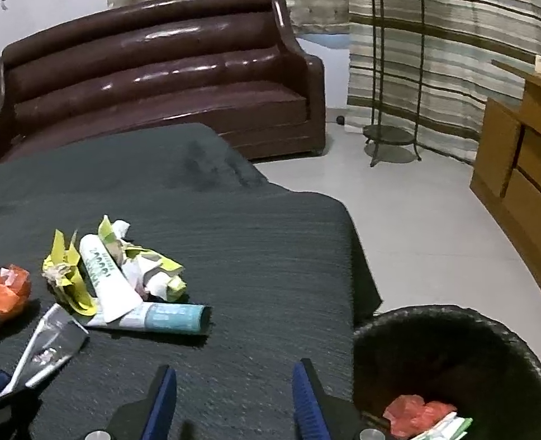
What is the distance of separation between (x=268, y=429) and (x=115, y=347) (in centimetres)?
9.0

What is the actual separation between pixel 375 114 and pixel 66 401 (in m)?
2.06

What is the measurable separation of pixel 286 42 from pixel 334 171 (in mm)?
834

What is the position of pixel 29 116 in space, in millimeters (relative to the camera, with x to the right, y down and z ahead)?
(-1384, -701, 1617)

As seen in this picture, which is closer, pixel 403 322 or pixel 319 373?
pixel 319 373

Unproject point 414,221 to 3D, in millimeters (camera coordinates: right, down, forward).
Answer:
(580, -16, 1300)

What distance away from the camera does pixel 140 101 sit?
176.4 centimetres

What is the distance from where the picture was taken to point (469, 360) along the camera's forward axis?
284 millimetres

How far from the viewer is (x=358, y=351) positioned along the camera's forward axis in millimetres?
289

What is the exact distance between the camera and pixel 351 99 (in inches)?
81.37

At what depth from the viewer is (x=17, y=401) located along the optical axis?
0.11 m

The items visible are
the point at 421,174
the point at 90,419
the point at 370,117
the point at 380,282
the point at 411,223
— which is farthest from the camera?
the point at 370,117

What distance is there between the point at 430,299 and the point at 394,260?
20.2 cm

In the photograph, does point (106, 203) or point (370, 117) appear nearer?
point (106, 203)

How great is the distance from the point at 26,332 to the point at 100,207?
0.14 meters

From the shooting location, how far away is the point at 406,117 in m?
1.82

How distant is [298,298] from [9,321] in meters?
0.19

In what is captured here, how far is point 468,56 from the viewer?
4.800 ft

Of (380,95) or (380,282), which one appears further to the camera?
(380,95)

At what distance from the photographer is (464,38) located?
4.667 feet

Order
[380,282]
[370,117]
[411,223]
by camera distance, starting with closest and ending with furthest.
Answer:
[380,282], [411,223], [370,117]

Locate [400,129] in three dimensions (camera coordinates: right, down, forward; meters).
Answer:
(0.721, -0.523, 1.779)

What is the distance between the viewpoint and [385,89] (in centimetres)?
182.3
